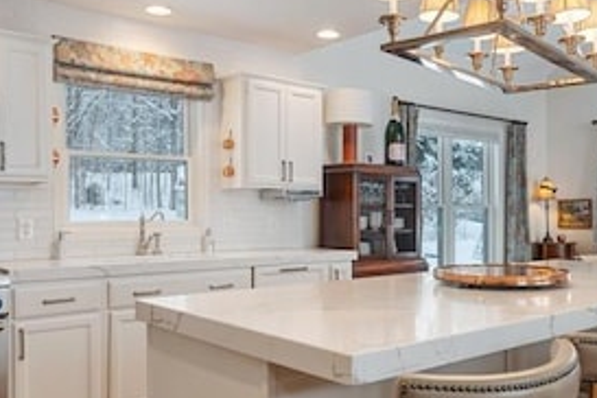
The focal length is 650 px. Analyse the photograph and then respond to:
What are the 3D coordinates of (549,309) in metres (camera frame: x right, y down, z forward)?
(0.73, 0.32, 1.82)

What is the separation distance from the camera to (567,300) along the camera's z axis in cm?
200

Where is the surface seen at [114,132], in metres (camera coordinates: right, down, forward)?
(-1.22, -0.44, 4.49)

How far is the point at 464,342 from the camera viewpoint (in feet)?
4.83

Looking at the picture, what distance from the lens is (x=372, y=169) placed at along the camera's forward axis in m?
5.20

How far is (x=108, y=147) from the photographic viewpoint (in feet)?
14.6

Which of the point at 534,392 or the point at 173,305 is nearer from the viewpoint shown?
the point at 534,392

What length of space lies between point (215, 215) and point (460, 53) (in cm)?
324

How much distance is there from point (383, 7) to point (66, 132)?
2.17 metres

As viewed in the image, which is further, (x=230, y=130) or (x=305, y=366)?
(x=230, y=130)

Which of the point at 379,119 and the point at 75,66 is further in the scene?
the point at 379,119

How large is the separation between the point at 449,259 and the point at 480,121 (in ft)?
5.06

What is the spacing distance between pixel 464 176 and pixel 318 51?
2.33 metres

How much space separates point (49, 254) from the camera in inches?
163

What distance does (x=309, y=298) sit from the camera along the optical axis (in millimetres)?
2092

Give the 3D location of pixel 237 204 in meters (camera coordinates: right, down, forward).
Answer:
(-0.45, 0.05, 4.96)

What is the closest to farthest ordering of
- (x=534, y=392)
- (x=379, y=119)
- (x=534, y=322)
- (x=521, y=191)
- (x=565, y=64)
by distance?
(x=534, y=392), (x=534, y=322), (x=565, y=64), (x=379, y=119), (x=521, y=191)

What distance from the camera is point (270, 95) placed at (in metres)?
4.74

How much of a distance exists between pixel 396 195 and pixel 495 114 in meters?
2.27

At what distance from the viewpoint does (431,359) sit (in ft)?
4.57

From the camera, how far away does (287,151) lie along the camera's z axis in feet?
15.8

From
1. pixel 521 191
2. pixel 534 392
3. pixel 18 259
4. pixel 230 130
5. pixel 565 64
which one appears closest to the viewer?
pixel 534 392

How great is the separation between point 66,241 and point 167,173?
88cm
